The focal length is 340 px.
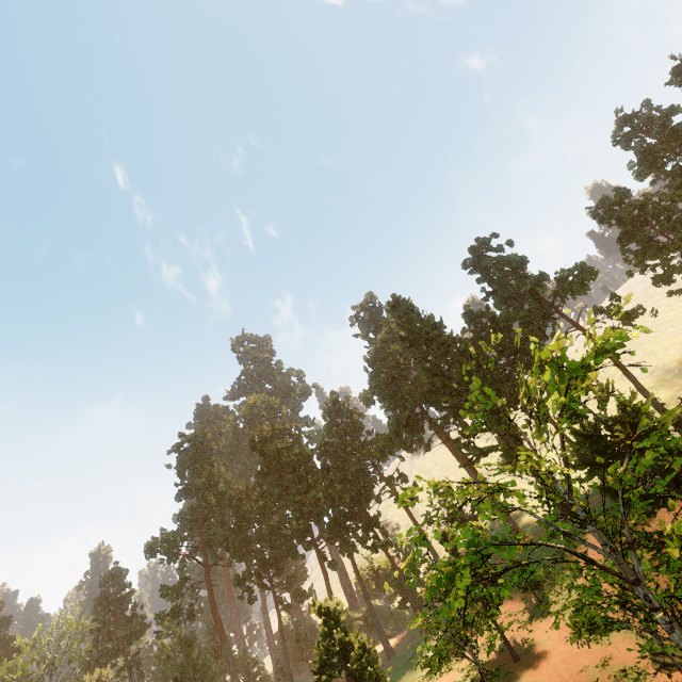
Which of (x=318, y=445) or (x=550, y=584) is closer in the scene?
(x=550, y=584)

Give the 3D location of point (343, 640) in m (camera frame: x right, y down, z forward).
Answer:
(0.16, 17.65, 20.06)

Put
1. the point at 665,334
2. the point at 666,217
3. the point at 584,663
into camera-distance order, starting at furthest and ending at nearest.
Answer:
the point at 665,334 → the point at 666,217 → the point at 584,663

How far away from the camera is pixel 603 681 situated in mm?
17281

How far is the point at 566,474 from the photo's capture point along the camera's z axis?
37.6 ft

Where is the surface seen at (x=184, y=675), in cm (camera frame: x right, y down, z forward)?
(-1863, 3986, 4069)

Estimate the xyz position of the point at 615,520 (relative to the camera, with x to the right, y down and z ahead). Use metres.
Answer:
(21.39, 14.00, 26.58)

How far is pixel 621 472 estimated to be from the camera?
1141 cm

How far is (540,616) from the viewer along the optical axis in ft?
83.4

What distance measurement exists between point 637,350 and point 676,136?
41026 mm

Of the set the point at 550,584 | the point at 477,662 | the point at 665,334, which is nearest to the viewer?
the point at 477,662

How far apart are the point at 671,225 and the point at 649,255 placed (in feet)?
9.41

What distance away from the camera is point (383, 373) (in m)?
50.7

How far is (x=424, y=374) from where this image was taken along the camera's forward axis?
42000 mm

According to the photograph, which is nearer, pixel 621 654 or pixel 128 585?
pixel 621 654

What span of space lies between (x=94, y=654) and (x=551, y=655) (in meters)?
58.6

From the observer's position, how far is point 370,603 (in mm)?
40188

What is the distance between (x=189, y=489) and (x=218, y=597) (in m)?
35.2

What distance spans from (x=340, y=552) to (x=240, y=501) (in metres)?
15.0

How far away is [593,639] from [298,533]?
27.2 meters

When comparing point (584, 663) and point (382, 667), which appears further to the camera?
point (382, 667)

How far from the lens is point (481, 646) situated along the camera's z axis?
27.2 meters

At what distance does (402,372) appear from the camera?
4859cm
